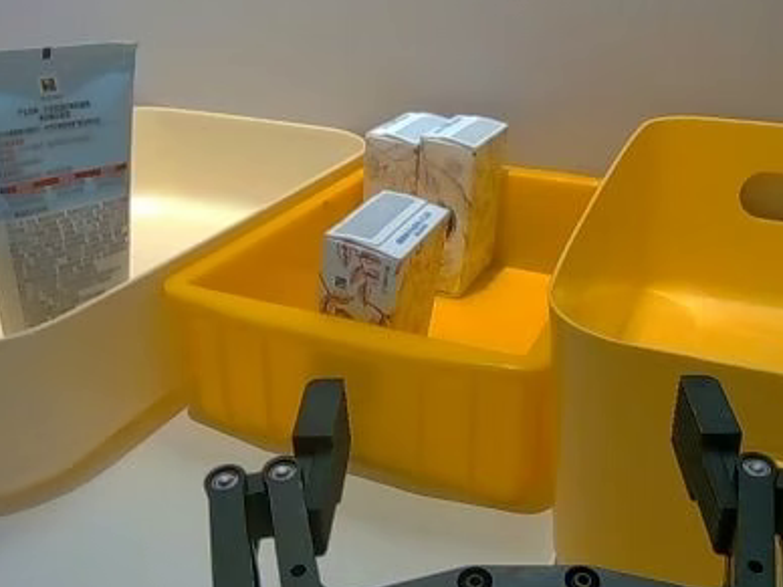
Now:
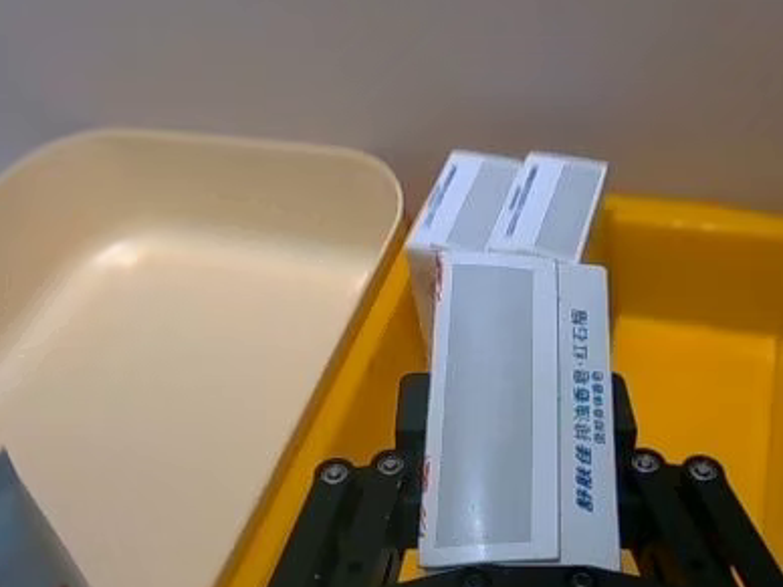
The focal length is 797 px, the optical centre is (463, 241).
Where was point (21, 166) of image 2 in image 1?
hidden
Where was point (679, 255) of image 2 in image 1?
[548, 206]
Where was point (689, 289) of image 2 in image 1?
[554, 238]
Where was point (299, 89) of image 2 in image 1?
[310, 78]
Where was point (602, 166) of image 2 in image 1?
[502, 124]
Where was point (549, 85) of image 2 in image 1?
[476, 79]
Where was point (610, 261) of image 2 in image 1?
[502, 212]
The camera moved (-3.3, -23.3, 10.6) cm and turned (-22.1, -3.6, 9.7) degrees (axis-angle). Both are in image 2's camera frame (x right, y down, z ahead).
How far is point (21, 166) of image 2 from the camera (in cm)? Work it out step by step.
Match in image 1: hidden, so can't triangulate
Depth ≈ 45.1 cm
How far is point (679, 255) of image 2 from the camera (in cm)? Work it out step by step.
Match in image 1: (548, 206)
Lens distortion: small
Corrected for the turn = (548, 206) rotated by (22.1, 3.6, -9.7) degrees = (575, -145)
Parallax in y = -145 - 255 = -400 px
Pixels from centre = -145 - 241 = -386 px
Depth = (focal length · move down - pixels from centre · move ahead) / parallax = (797 · (-23.3) - (-386) · 10.6) / (-400) = (-18570.1 - (-4091.6)) / (-400) = -14478.5 / (-400) = 36.2 cm
